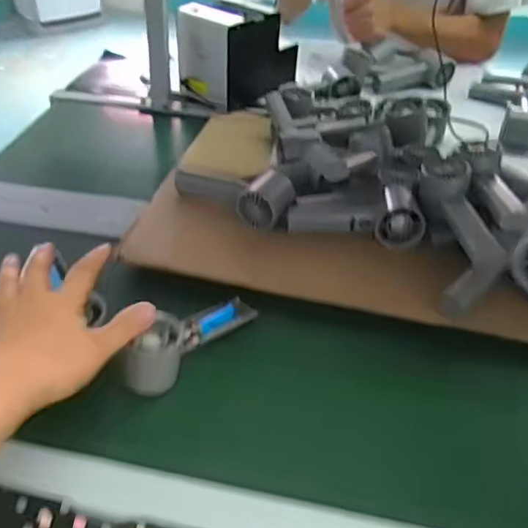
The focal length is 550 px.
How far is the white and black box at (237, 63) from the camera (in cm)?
100.0
